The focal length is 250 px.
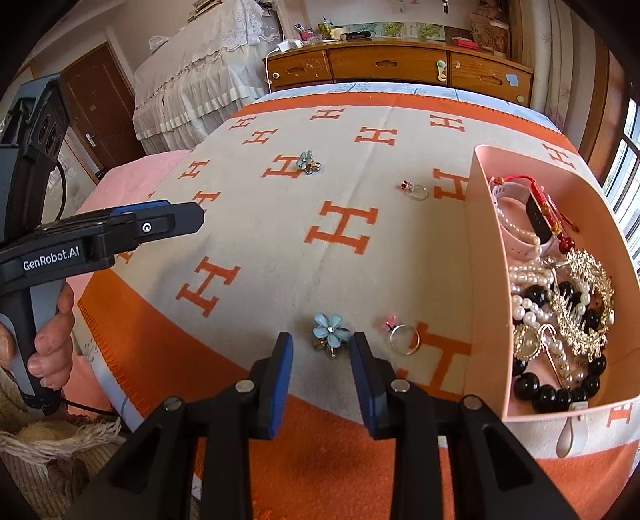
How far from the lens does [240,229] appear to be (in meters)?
0.20

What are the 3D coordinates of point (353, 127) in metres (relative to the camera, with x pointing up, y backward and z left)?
(0.188, -0.268, -0.041)

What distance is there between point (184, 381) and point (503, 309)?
18.5cm

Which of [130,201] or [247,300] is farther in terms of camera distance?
[130,201]

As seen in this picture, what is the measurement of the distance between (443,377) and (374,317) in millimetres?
52

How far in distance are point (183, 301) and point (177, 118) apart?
1.71 m

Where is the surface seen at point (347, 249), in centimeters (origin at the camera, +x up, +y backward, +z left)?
(1.8, -16.5, -1.8)

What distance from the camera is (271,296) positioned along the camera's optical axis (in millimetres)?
158

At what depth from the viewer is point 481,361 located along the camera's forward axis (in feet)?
0.29

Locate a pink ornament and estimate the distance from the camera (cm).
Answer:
(402, 336), 12.5 cm

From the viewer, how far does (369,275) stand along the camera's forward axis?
150 mm

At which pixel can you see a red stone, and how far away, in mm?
(414, 191), 182 mm

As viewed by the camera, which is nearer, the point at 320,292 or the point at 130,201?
the point at 320,292

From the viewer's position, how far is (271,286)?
0.531 feet

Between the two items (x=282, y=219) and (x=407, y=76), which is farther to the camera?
(x=407, y=76)

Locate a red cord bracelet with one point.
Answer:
(552, 208)

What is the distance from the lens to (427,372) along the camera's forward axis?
0.366 feet

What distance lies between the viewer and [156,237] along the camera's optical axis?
0.363 feet

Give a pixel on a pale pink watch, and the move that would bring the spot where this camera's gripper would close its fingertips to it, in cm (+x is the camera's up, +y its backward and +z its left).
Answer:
(517, 249), offset (5.4, 1.0, -12.5)

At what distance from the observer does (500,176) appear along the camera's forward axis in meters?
0.14

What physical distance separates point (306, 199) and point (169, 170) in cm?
77.0

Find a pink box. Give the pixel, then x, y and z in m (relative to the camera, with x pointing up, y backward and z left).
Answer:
(484, 240), at (0.019, -0.113, -0.091)
